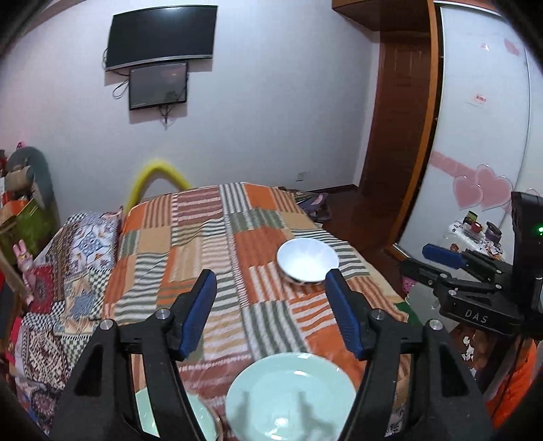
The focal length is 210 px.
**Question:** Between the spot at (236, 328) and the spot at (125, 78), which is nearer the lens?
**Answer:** Going with the spot at (236, 328).

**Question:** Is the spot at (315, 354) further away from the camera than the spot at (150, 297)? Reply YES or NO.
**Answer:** NO

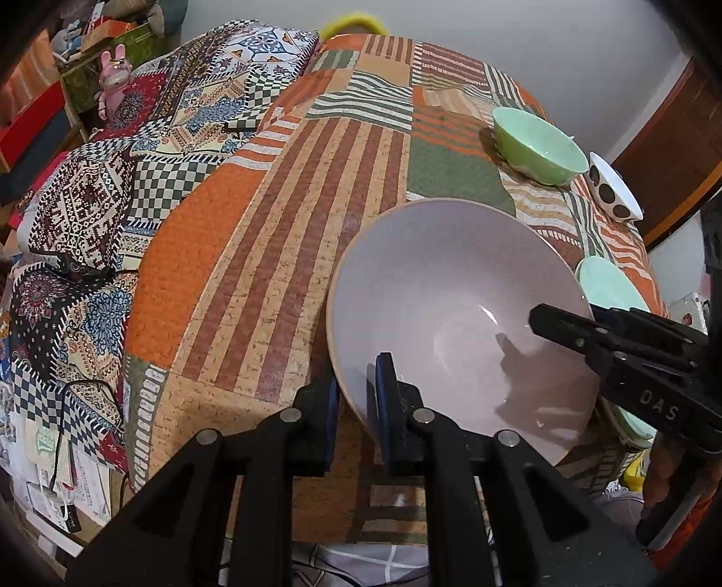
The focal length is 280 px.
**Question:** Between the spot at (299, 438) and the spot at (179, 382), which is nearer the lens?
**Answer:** Going with the spot at (299, 438).

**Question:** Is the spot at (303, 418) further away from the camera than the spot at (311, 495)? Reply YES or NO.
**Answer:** NO

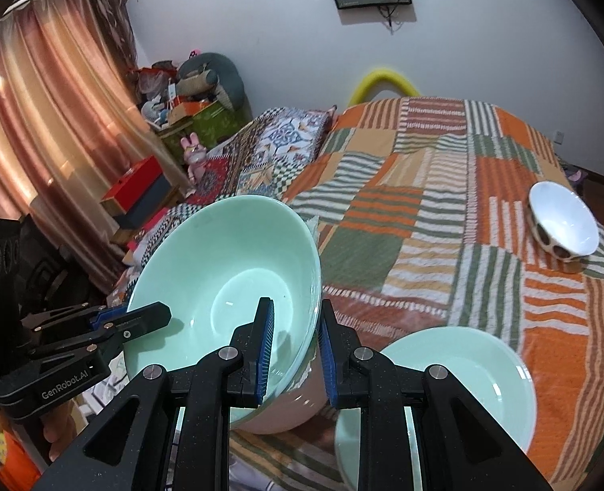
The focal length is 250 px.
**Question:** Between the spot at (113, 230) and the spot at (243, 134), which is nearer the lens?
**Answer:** Going with the spot at (243, 134).

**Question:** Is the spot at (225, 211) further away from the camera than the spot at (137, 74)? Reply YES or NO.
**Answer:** NO

